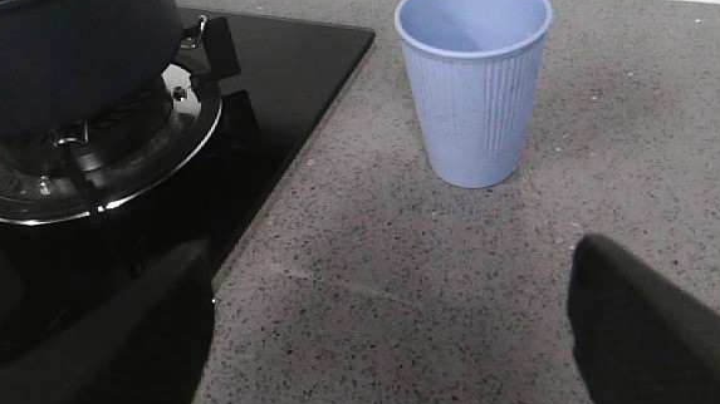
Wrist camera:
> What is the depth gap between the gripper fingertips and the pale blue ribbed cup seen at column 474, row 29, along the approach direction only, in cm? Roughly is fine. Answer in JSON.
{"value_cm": 26}
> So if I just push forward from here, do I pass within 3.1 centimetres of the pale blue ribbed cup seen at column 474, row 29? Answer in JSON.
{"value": false}
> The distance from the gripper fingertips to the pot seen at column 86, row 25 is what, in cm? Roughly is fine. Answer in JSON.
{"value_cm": 27}
